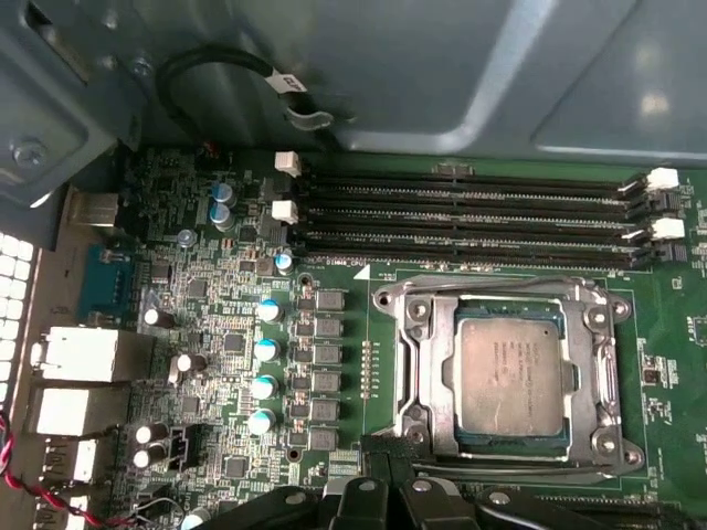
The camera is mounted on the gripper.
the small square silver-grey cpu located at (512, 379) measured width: 4 centimeters
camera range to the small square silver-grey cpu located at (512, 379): 16 centimeters
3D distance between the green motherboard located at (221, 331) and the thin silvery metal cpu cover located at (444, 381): 9 centimeters
